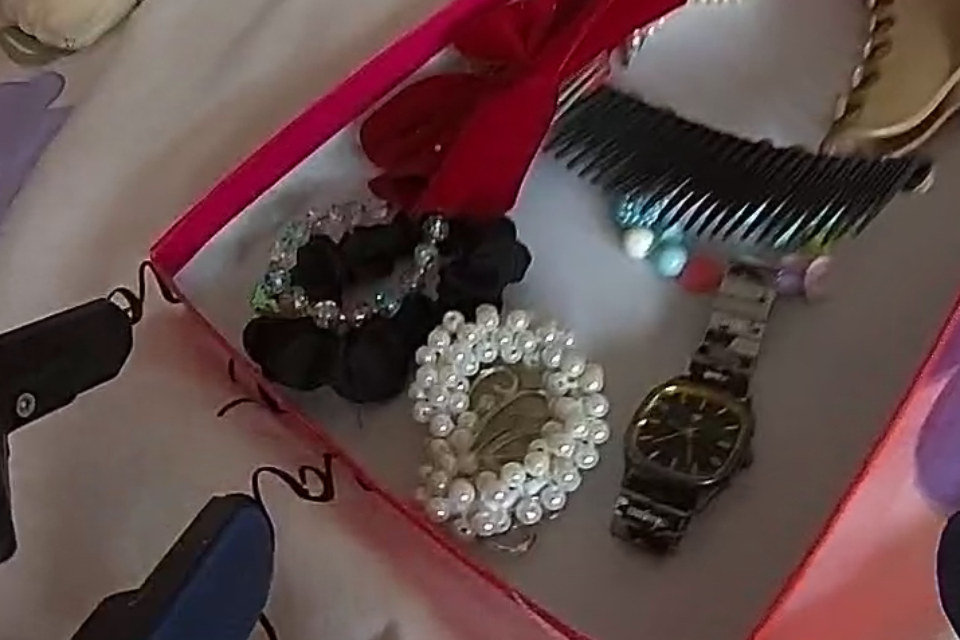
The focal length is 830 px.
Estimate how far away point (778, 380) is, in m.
0.216
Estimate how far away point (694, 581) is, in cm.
18.3
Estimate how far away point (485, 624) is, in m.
0.167
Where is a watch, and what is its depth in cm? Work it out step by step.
Position in the image: (688, 436)
Edge pixels: (662, 383), (751, 440)
Size in pixels = √((751 - 662)² + (440 - 383)²) = 106 px
Actual size ≈ 2.7 cm
Depth = focal length × actual size / size in pixels = 830 × 2.7 / 106 = 21.1 cm
